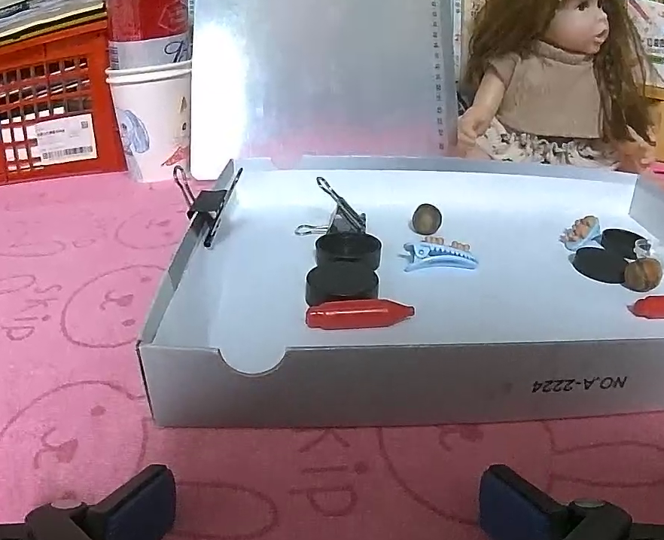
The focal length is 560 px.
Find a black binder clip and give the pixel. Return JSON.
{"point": [346, 218]}
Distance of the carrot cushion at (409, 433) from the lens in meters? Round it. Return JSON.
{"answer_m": null}
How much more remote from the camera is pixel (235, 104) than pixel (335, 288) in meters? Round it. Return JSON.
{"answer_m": 0.19}
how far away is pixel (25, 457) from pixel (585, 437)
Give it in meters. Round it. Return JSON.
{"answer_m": 0.20}
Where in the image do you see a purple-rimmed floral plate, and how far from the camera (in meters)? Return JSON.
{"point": null, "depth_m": null}
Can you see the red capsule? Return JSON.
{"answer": true}
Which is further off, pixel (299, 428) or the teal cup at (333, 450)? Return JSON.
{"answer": null}
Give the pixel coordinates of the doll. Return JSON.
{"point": [557, 60]}
